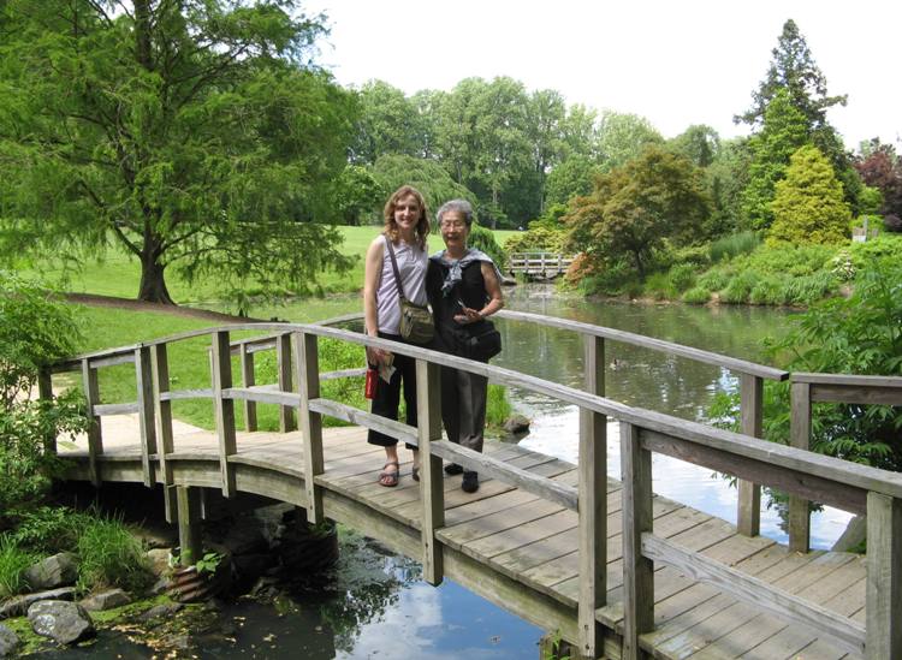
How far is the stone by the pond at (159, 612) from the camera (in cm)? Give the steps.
Edges: (141, 615), (183, 606)
Actual span ≈ 33.4 cm
Apparent span = √((183 - 141)² + (615 - 606)²) = 43 px
Focal length ≈ 840 px
Depth = focal length · actual span / apparent span = 840 · 33.4 / 43 = 652.5 cm
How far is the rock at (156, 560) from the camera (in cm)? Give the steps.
Edges: (158, 548), (158, 576)
Actual span ≈ 24.4 cm
Apparent span = 576 - 548 = 28 px
Depth = focal length · actual span / apparent span = 840 · 24.4 / 28 = 732.0 cm
